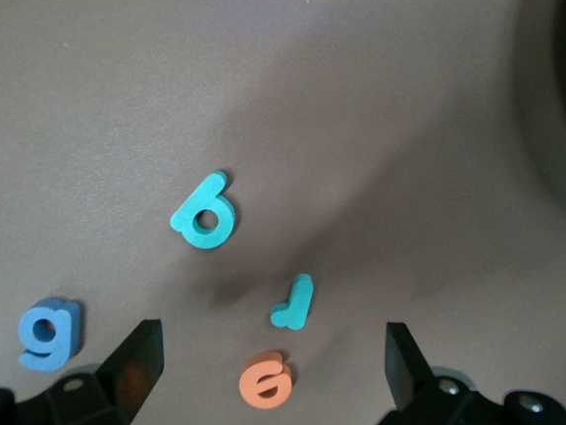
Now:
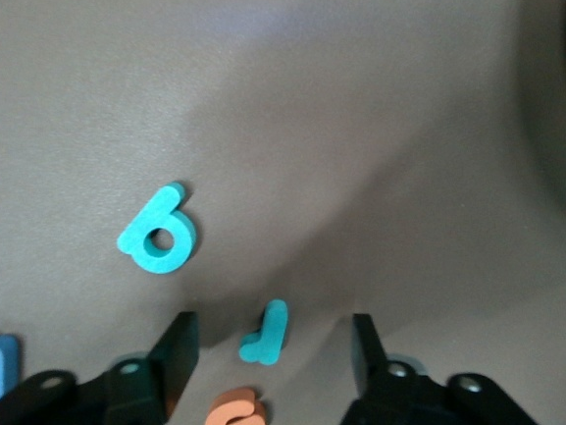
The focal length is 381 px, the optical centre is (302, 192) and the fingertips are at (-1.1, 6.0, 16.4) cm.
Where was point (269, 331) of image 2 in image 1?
[296, 301]
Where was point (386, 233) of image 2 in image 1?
[398, 216]
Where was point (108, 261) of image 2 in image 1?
[159, 238]
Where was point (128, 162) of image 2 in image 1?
[180, 153]
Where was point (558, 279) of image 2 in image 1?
[548, 259]
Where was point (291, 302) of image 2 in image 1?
[316, 276]
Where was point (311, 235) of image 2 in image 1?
[333, 217]
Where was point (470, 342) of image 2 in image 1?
[470, 314]
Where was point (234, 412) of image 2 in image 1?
[265, 371]
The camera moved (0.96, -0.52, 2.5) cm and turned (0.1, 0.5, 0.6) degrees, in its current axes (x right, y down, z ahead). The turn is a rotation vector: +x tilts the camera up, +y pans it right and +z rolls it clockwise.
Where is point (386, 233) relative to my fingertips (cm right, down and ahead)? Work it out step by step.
In image 1: (398, 216)
Lens distortion: small
Corrected for the turn = (398, 216) rotated by (-0.1, -0.5, -0.6) degrees = (395, 216)
Disparity in y = 216 - 233 = -17 px
Pixels from centre = 216 - 192 = 24 px
Depth = (focal length * move down - pixels from centre * move ahead) / disparity = (381 * (-0.52) - 24 * 2.5) / (-17) = (-198.12 - 60) / (-17) = -258.12 / (-17) = 15.2 cm
Right of the camera = (x - centre x) * depth / focal length = (386 - 302) * 15.2 / 381 = 3.4 cm
Down from the camera = (y - centre y) * depth / focal length = (233 - 192) * 15.2 / 381 = 1.6 cm
From the fingertips = (right, down, depth) - fingertips = (3.4, 1.6, 15.2) - (-1.1, 6.0, 16.4) = (4.5, -4.4, -1.2) cm
Would the fingertips close on that exact spot? no
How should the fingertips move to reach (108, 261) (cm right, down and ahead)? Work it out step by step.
In image 1: (159, 238)
Lens distortion: small
Corrected for the turn = (159, 238) rotated by (-0.1, -0.5, -0.6) degrees = (156, 240)
Disparity in x = 156 - 108 = 48 px
Pixels from centre = 156 - 302 = -146 px
Depth = (focal length * move right - pixels from centre * move ahead) / disparity = (381 * 0.96 - (-146) * 2.5) / 48 = (365.76 - (-365)) / 48 = 730.76 / 48 = 15.2 cm
Right of the camera = (x - centre x) * depth / focal length = (108 - 302) * 15.2 / 381 = -7.7 cm
Down from the camera = (y - centre y) * depth / focal length = (261 - 192) * 15.2 / 381 = 2.8 cm
From the fingertips = (right, down, depth) - fingertips = (-7.7, 2.8, 15.2) - (-1.1, 6.0, 16.4) = (-6.6, -3.2, -1.2) cm
Would the fingertips close on that exact spot? no
